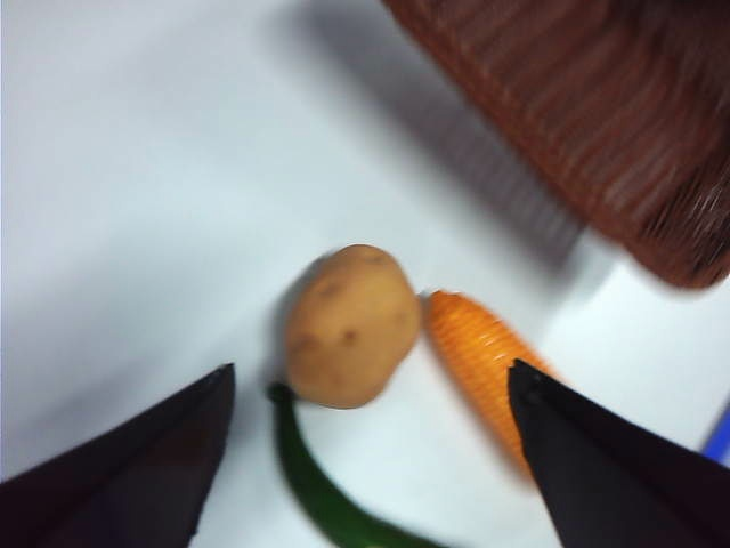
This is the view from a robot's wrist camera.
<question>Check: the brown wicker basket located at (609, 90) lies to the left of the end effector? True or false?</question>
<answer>false</answer>
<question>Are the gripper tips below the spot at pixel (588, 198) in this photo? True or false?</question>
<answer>True.</answer>
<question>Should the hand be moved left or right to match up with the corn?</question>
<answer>Confirmed: right.</answer>
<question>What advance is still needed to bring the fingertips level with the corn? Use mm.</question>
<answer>140 millimeters ahead.</answer>
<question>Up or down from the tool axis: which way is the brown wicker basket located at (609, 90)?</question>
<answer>Go up.</answer>
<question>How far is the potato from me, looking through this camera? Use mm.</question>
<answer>Somewhere near 256 millimeters.</answer>
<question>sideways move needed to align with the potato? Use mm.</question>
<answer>10 millimeters to the left.</answer>
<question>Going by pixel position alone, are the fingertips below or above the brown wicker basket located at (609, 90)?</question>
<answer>In the image, the fingertips are below the brown wicker basket located at (609, 90).</answer>
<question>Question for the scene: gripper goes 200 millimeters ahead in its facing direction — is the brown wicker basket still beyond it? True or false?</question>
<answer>true</answer>
